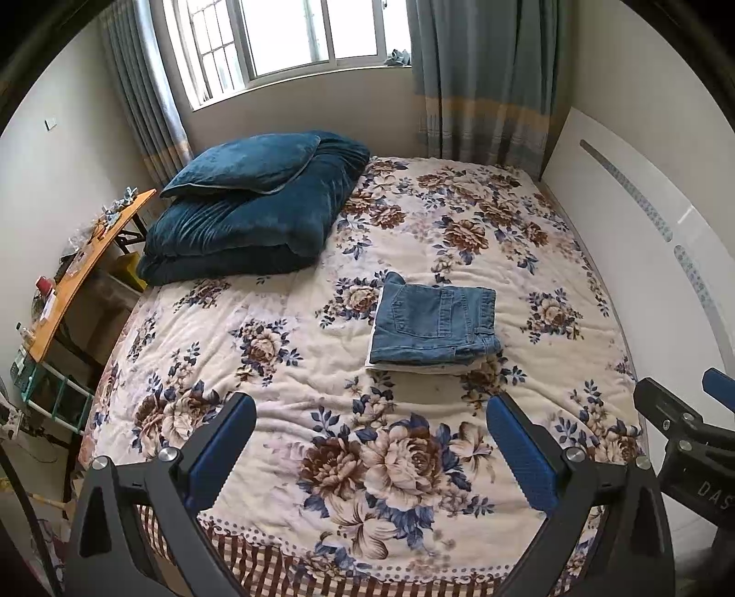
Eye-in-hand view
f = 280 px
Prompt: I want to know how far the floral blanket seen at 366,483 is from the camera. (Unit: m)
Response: Estimated at 0.494 m.

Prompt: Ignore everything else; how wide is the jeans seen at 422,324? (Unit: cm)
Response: Somewhere near 26.8 cm.

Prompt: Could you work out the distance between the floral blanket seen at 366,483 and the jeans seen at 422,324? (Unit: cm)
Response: It's about 36.3 cm.

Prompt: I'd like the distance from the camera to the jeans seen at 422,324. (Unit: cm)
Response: 62.1 cm from the camera.

